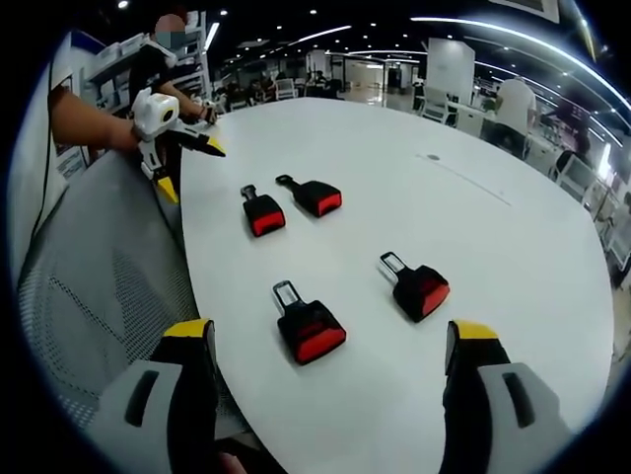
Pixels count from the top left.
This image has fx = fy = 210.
> Am I right that point (479, 274) is closer to the camera than point (258, 154), or not?
Yep.
> Say the depth of point (268, 131). (Unit: mm) Tell me briefly.
Somewhere near 716 millimeters.
> How distant is point (479, 274) from point (268, 131), in mm? Tell me briefly.
Close to 789 millimeters.
> How far from the camera would you say point (413, 169) is, in mm? Tell me briefly.
About 468 millimeters from the camera.
> In the actual world, point (254, 77) is how far from point (455, 116), in mm? Tell me briefly.
Looks like 4445 millimeters.
> depth from camera for point (254, 77)
(Unit: mm) Tell me briefly.
3775 millimeters from the camera.
> How far from point (308, 121) is point (258, 154), in mm? Tell me briefly.
approx 364 millimeters
> the depth at point (308, 121), in mm? Tell me briefly.
Close to 778 millimeters.
